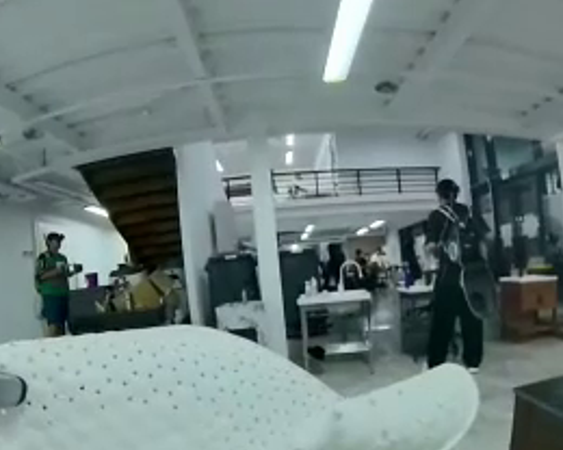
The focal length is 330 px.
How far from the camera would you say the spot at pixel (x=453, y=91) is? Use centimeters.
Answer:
approximately 343.7 cm
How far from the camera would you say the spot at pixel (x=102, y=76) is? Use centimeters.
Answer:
approximately 268.5 cm
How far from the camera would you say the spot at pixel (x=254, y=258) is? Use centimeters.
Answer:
approximately 377.4 cm
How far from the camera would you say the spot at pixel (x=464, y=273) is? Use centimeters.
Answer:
approximately 252.3 cm
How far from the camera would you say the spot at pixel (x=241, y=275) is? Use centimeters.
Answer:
approximately 354.1 cm
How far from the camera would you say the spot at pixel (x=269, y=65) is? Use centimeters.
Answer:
approximately 295.8 cm
